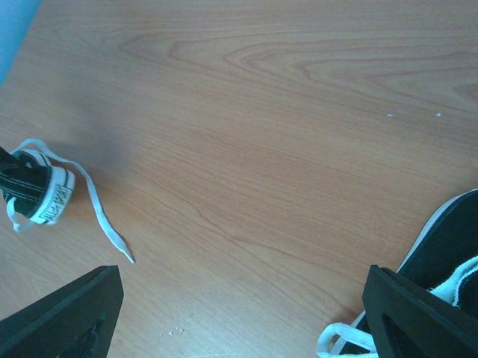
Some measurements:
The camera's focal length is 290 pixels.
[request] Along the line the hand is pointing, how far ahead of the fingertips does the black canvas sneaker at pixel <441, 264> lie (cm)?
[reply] 7.7 centimetres in the pointing direction.
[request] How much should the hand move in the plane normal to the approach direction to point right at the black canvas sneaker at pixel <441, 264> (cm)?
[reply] It's 12.9 centimetres right and 6.0 centimetres down.
